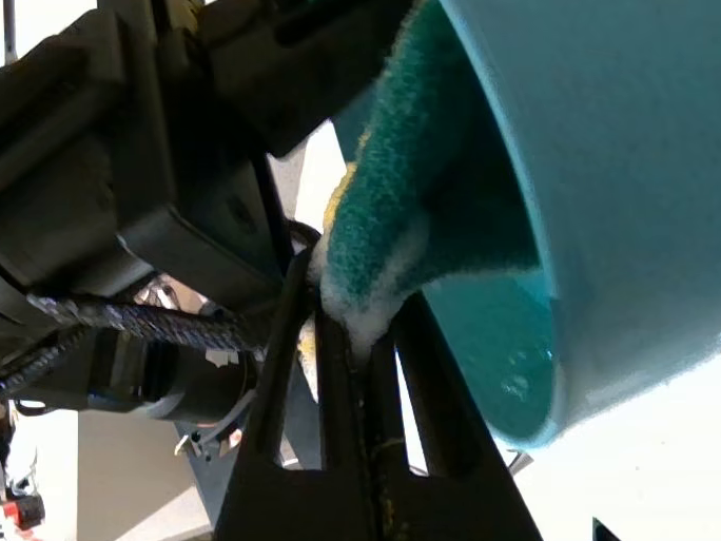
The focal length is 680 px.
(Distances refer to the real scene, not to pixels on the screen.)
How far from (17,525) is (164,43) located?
1683mm

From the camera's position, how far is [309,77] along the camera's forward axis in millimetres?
170

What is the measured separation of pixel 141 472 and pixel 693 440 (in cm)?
155.7

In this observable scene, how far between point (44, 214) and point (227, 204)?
4.8 centimetres

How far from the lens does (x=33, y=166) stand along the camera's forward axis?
0.521 ft

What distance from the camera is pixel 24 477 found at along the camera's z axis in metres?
1.558

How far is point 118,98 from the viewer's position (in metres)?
0.153

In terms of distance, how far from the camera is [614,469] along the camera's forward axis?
295mm

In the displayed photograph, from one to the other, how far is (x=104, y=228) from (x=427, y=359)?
3.94 inches

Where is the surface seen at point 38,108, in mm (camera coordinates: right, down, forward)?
(-75, -38, 152)

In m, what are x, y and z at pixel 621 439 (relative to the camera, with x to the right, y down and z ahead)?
(0.107, 0.070, 0.290)

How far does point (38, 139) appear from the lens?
15.3 centimetres

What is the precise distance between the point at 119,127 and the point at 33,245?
0.137 ft

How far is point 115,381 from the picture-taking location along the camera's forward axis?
456mm

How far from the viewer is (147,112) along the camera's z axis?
15.1cm

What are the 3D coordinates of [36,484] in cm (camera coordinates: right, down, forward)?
(-77.4, 51.2, 153.5)

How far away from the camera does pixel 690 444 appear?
0.871 feet
